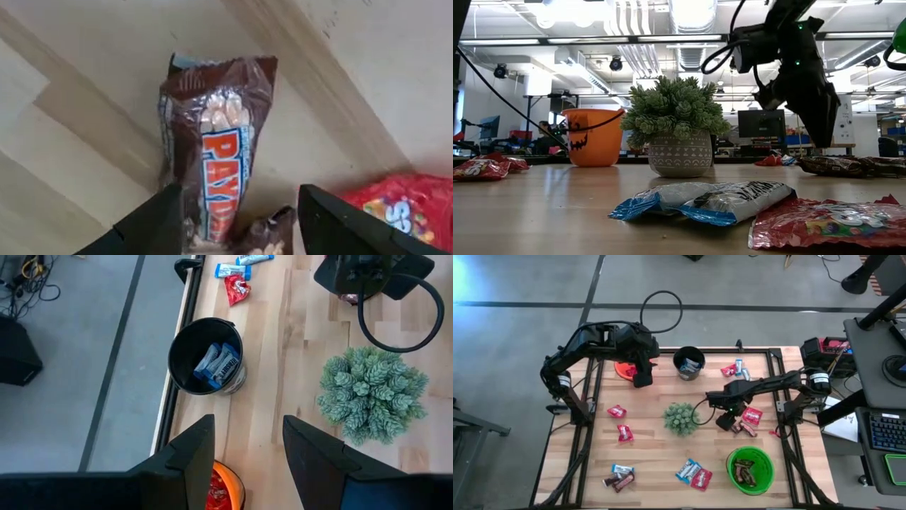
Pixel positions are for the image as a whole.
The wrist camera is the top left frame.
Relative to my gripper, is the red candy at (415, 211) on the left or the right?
Right
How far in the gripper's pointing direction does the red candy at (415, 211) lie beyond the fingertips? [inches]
~1.5 inches
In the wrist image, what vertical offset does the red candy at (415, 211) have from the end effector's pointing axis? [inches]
1.1 inches down
